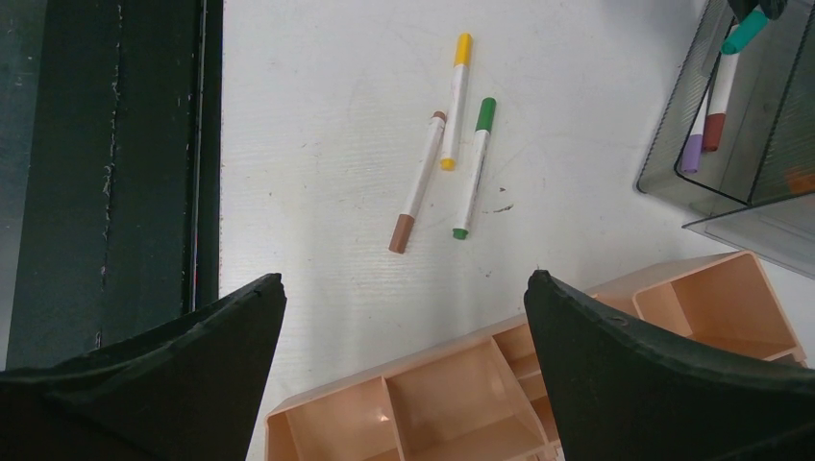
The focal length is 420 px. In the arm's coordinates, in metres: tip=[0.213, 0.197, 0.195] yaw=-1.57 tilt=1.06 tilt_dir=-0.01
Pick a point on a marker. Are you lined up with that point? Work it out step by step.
Marker: pixel (487, 105)
Going straight down, the gripper lands at: (401, 297)
Error right in the picture: about 0.072 m
Error up in the picture: about 0.160 m
Picture right, in the arm's axes = (cos(yaw), sin(yaw)) = (cos(-1.57), sin(-1.57)) = (0.001, -1.000)
Picture up, in the arm's axes = (-sin(yaw), cos(yaw)) = (1.000, 0.001)
Move = error right * picture right + error up * picture up = 0.072 * (0.001, -1.000) + 0.160 * (1.000, 0.001) = (0.160, -0.072) m
Target = tip + move = (0.213, 0.197) + (0.160, -0.072) = (0.373, 0.125) m
Length of the move = sqrt(0.160^2 + (-0.072)^2) = 0.175 m
Lined up (within 0.02 m)? 0.175 >= 0.02, so no
